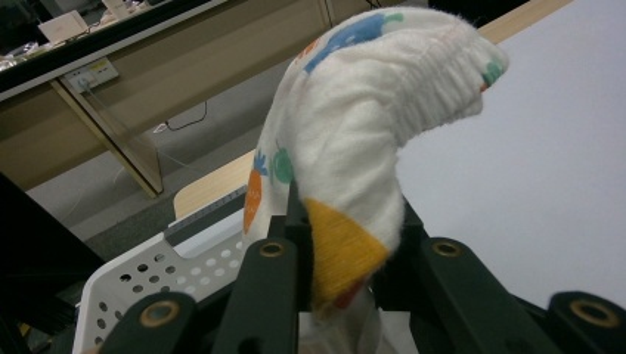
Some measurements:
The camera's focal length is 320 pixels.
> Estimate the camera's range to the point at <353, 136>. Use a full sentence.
The point at <353, 136> is at a depth of 74 millimeters.
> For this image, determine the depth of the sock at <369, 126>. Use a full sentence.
Along the camera's viewing axis, the sock at <369, 126> is 75 millimeters out.
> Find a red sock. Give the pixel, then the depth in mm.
I can't answer that: there isn't a red sock in the photo.
